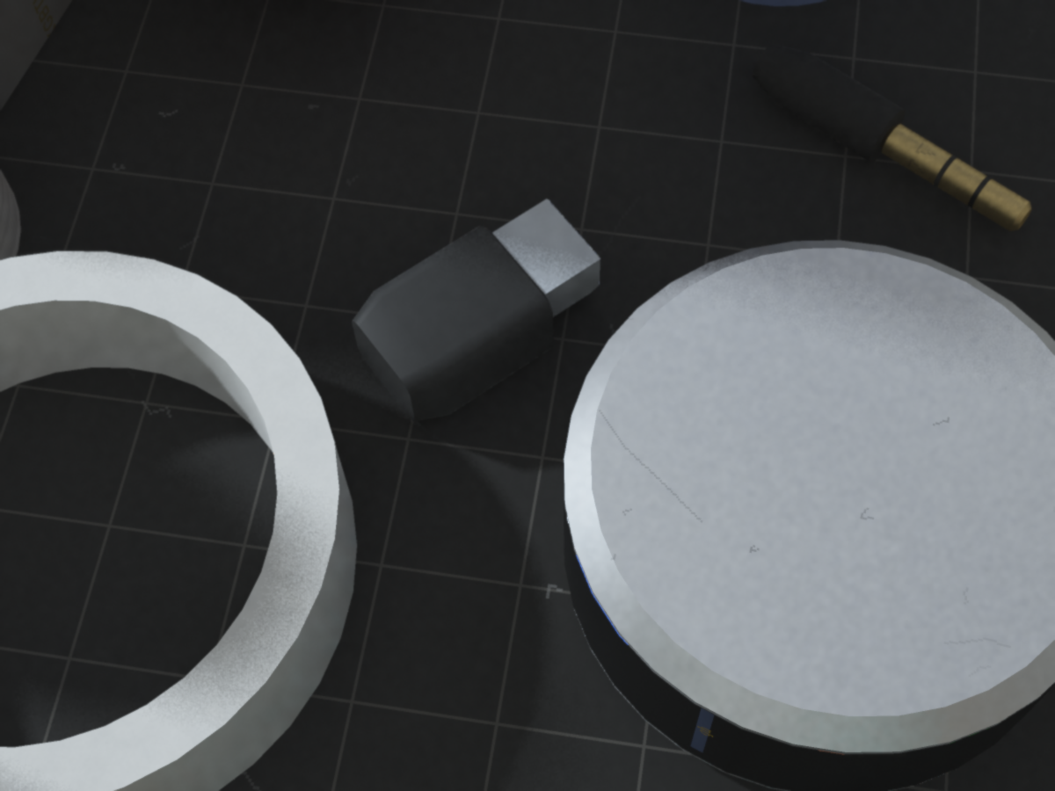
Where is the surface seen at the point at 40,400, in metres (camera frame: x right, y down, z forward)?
(-0.088, 0.001, 0.285)

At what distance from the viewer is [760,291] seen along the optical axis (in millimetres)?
251

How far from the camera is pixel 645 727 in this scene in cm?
25.5

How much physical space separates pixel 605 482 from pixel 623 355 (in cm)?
2.2

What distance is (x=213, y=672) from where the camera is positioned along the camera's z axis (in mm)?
236

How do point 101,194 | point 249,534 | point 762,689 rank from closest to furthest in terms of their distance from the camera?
point 762,689 < point 249,534 < point 101,194

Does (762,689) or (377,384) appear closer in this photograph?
(762,689)

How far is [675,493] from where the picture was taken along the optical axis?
23.6 centimetres

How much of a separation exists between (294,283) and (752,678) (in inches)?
4.74

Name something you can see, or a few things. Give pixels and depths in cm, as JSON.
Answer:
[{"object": "can", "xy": [819, 515], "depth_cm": 23.4}]

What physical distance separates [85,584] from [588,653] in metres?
0.086

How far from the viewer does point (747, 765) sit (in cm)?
23.9

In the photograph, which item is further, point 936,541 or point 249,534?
point 249,534

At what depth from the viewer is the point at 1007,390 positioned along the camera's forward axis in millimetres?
242

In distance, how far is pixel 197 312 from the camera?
0.867 feet

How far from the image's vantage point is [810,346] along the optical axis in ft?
0.809

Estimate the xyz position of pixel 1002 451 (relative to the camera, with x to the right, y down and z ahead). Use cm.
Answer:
(7.1, 0.8, 23.8)

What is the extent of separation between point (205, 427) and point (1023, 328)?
5.52 inches
